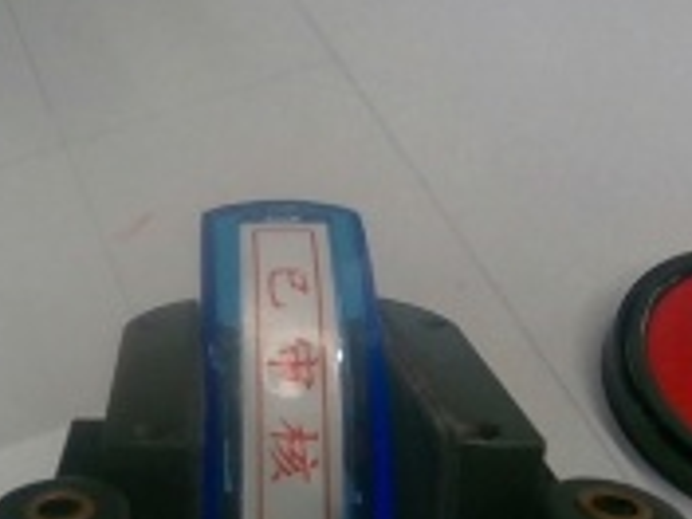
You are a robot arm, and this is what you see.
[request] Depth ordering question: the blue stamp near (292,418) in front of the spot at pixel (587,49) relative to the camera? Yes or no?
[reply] yes
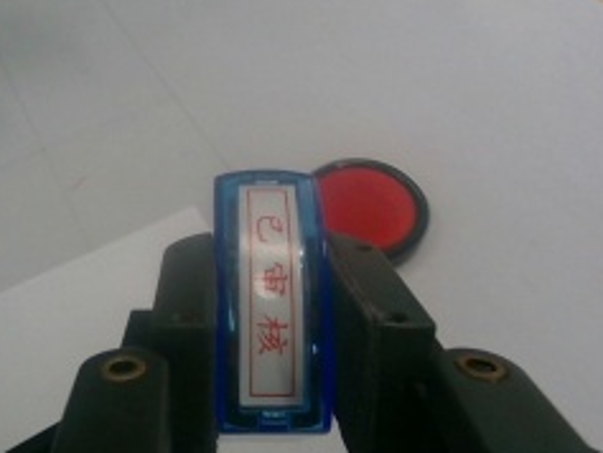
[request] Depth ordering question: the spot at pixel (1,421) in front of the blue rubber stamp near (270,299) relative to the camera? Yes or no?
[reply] no
